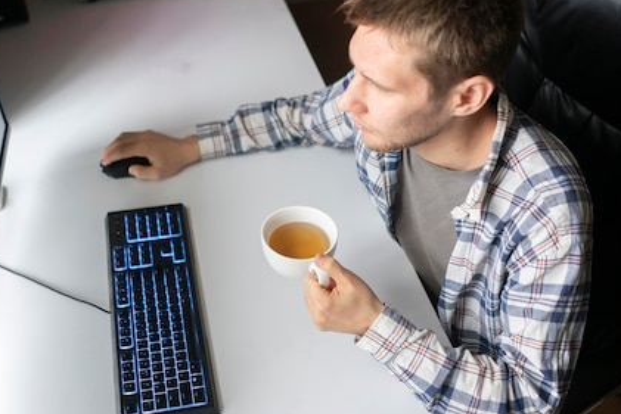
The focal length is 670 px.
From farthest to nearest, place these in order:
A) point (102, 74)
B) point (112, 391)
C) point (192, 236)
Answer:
point (102, 74) > point (192, 236) > point (112, 391)

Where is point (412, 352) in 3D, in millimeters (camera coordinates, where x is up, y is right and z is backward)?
(-185, 128, -848)

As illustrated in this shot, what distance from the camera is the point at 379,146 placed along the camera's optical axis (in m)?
0.97

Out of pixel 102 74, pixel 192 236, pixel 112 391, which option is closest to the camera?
pixel 112 391

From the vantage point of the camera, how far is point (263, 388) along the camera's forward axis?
85 centimetres

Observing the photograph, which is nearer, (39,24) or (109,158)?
(109,158)

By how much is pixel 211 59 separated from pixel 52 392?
85cm

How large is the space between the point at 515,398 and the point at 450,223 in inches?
11.4

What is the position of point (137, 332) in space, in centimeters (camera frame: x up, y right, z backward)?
(-17, -24, -90)

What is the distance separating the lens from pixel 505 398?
0.85 m

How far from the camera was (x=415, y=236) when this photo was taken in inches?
44.3

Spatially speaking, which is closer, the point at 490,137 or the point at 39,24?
the point at 490,137

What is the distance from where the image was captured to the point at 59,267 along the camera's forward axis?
999mm

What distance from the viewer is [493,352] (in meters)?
0.94

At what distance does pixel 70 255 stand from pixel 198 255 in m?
0.20

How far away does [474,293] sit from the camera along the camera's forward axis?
3.19ft

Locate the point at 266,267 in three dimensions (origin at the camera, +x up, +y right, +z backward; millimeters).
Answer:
(-92, -68, -1010)

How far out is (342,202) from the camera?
1.13 meters

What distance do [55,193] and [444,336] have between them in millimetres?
689

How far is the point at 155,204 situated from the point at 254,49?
53cm

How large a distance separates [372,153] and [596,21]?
1.20 feet

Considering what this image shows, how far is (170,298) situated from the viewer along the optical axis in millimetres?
944

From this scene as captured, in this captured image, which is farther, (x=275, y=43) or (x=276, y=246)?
(x=275, y=43)
